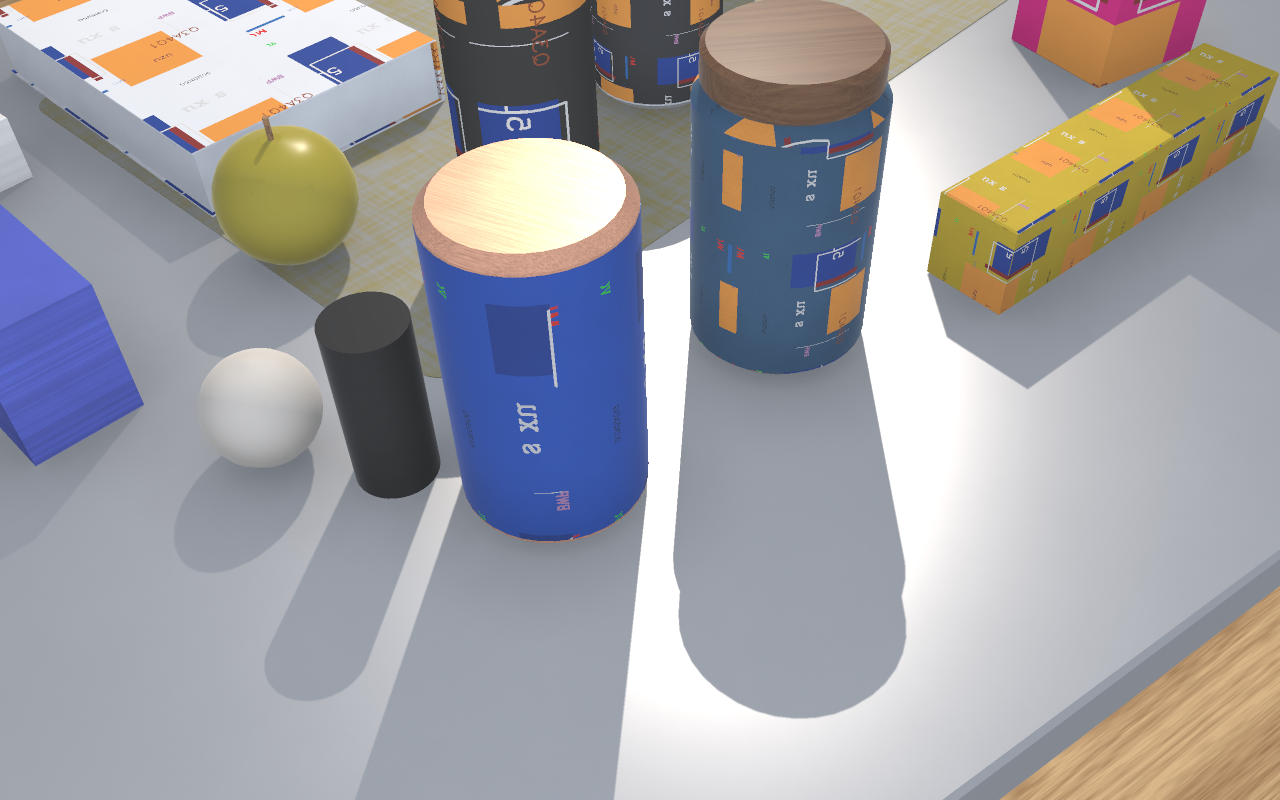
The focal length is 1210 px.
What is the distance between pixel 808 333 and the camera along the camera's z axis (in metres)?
0.446

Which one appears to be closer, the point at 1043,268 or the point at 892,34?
the point at 1043,268

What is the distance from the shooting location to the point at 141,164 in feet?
1.912

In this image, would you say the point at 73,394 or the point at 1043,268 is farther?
the point at 1043,268

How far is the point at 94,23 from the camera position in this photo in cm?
61.9

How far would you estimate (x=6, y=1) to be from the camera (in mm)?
2742

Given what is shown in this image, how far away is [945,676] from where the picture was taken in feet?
1.208

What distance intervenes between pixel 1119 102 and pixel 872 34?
18.1 centimetres

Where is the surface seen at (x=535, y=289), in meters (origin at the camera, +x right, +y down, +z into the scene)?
(-0.029, -0.030, 0.329)

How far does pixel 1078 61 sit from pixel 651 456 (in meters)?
0.343

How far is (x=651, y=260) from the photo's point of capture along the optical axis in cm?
52.1

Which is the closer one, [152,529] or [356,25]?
[152,529]

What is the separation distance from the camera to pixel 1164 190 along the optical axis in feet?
1.732

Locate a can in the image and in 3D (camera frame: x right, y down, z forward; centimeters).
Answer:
(539, 333), at (-2.8, -1.9, 34.0)

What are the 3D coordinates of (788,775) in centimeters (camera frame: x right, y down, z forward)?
(4.3, 10.8, 34.6)

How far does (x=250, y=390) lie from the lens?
0.410 metres

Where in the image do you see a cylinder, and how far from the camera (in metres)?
(379, 392), 0.391 metres

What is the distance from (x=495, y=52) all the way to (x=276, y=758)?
27.0 centimetres

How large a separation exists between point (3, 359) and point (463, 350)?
0.176 metres
